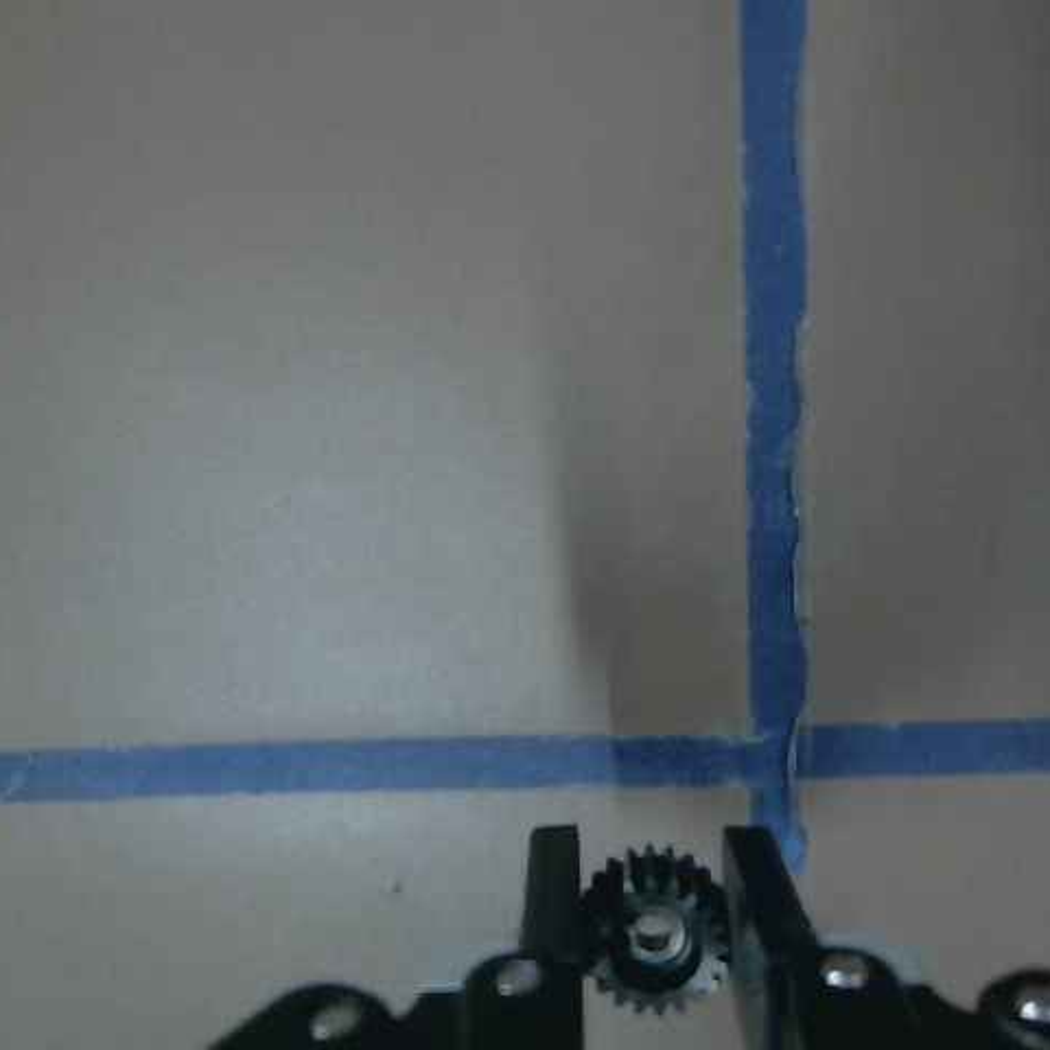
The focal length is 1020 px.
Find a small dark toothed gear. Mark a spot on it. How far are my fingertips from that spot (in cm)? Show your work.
Where the fingertips would meet: pixel (650, 891), depth ≈ 16.0 cm
Small dark toothed gear: pixel (655, 908), depth ≈ 14.9 cm
Forward = object depth − fingertip depth = 14.9 − 16.0 = -1.1 cm
Right of the fingertips ≈ 0.0 cm
Down from the fingertips ≈ -0.1 cm
Straight-line distance = √(forward² + right² + down²) = √((-1.1)² + 0.0² + (-0.1)²) = 1.1 cm
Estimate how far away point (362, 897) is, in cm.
19.1
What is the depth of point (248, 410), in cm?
17.3
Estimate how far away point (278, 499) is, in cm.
17.6
